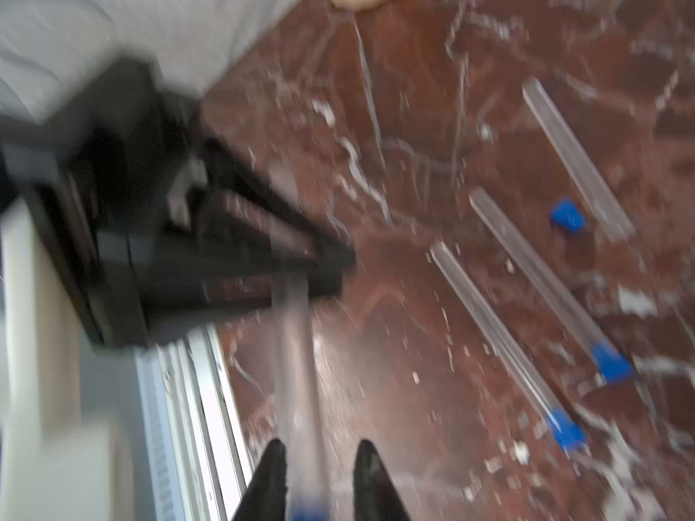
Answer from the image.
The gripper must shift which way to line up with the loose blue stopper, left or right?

Right

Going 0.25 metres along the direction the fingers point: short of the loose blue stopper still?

No

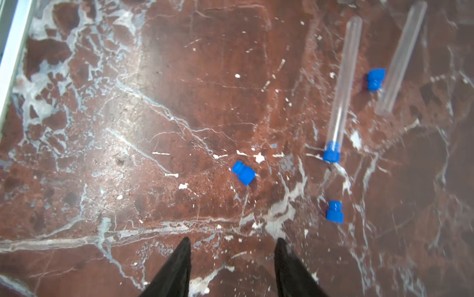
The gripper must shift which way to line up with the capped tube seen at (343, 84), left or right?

Right

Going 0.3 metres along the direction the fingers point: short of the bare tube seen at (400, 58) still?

No

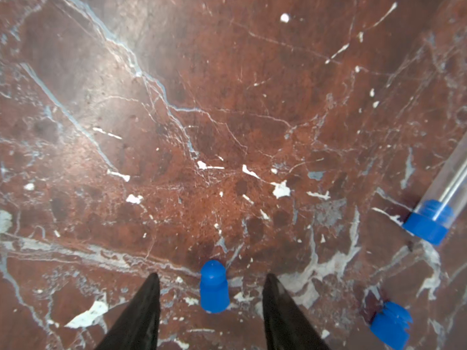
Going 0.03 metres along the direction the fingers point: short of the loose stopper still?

No

